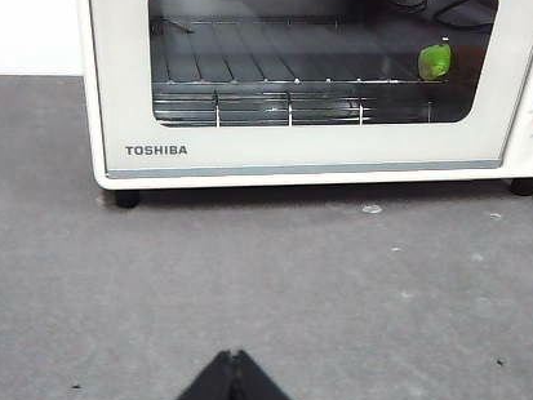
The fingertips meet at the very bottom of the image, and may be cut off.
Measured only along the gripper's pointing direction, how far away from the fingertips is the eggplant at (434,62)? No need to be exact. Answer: The eggplant at (434,62): 31 centimetres.
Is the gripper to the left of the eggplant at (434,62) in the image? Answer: Yep.
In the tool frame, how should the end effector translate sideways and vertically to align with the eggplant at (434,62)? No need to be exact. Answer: You'd move 14 centimetres to the right and 5 centimetres up.
